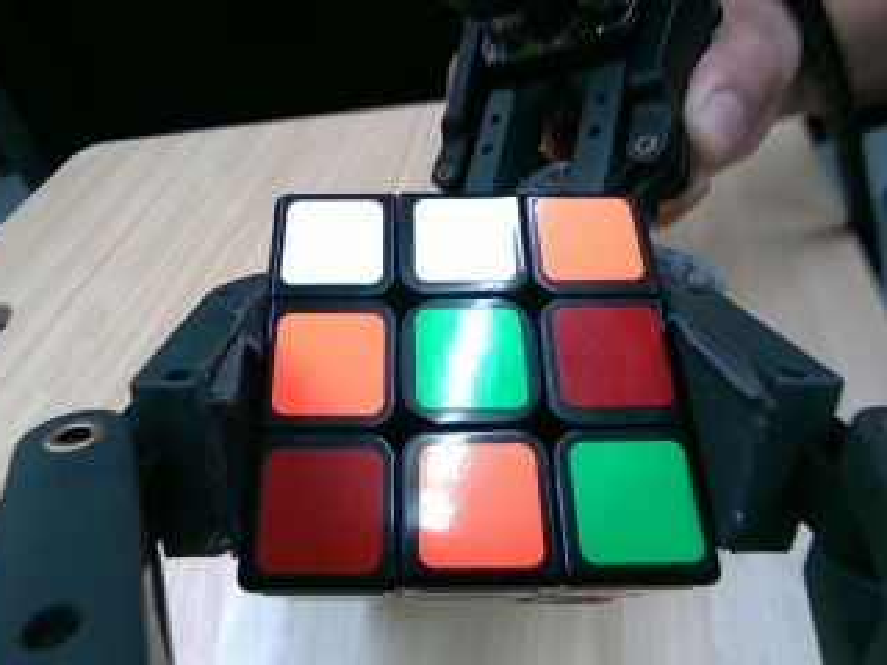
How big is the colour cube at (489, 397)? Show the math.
Real span ≈ 6.1 cm
Edge pixels: (258, 394), (682, 400)
Span in pixels = √((682 − 258)² + (400 − 394)²) = 424 px
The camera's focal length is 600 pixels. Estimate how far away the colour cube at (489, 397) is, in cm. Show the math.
Distance from the camera = focal length × real span ÷ span in pixels = 600 × 6.1 ÷ 424 = 8.6 cm
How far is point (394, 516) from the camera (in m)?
0.078
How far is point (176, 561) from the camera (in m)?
0.245
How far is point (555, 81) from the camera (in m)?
0.182
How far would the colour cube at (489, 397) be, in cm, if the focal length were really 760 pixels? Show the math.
Distance from the camera = focal length × real span ÷ span in pixels = 760 × 6.1 ÷ 424 = 10.9 cm
